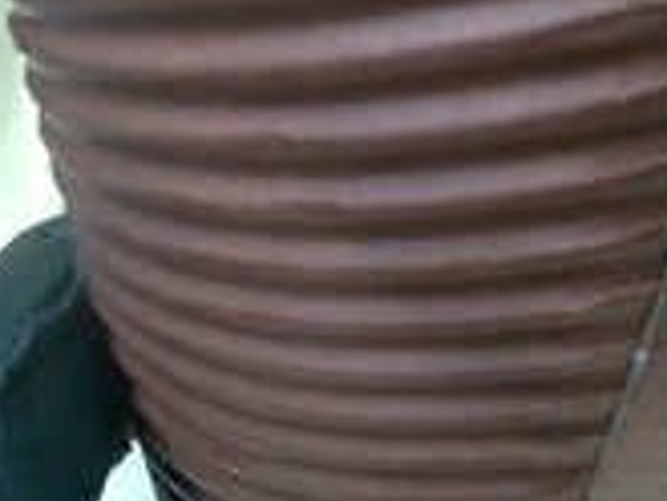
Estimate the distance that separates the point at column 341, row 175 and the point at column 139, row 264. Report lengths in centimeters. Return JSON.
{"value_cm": 1.9}
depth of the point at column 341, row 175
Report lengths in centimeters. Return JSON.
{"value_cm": 4.8}
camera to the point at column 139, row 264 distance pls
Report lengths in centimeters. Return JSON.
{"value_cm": 6.1}
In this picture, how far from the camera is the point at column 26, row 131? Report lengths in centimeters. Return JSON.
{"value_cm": 24.8}
